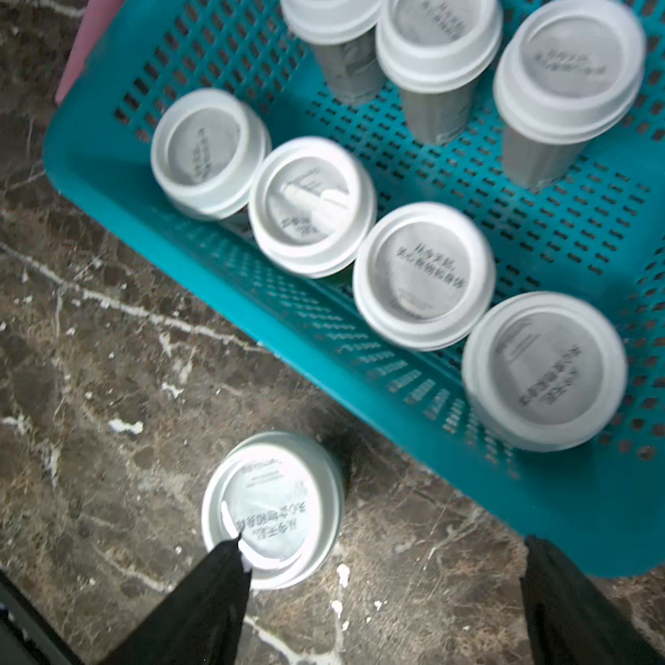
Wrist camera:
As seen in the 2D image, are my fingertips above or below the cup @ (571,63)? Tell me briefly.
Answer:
In the 2D image, the fingertips are below the cup @ (571,63).
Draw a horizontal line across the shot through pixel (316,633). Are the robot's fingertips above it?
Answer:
Yes.
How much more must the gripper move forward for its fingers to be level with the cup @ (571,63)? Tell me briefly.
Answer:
It's 6.8 inches.
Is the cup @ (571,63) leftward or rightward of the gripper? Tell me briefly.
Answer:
Right, no doubt.
